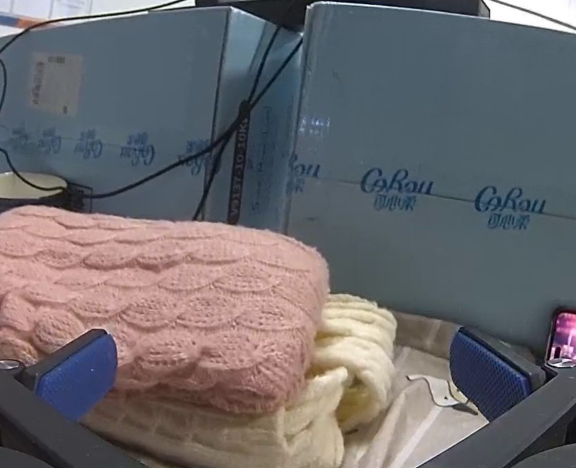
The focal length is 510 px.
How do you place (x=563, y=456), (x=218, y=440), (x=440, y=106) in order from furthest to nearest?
(x=440, y=106)
(x=218, y=440)
(x=563, y=456)

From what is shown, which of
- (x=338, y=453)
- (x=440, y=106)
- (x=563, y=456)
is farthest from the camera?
(x=440, y=106)

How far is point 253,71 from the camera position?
0.450m

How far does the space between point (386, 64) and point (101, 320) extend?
10.66 inches

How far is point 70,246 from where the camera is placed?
0.265 meters

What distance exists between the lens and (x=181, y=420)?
0.210 metres

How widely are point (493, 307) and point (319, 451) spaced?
19.8 cm

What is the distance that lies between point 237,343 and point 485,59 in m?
0.273

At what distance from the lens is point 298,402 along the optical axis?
0.745 ft

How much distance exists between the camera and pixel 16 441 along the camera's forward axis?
72 mm

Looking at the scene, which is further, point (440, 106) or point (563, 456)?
point (440, 106)

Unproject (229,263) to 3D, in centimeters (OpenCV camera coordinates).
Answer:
(-2.9, 1.5, 25.4)

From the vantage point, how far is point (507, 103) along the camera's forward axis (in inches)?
13.41

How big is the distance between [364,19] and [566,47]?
0.512 feet

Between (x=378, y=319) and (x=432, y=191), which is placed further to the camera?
(x=432, y=191)

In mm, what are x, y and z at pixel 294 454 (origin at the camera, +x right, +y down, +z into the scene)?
(3, 99, 217)

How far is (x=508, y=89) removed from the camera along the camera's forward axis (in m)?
0.339

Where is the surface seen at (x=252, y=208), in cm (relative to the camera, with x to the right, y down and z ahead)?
(-3.5, -2.4, 49.9)

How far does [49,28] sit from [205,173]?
0.328 m

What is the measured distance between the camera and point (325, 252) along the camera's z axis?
0.398m

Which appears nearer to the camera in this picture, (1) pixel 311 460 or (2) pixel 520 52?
(1) pixel 311 460

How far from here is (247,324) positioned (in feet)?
0.717

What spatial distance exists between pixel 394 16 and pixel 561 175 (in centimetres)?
17.2
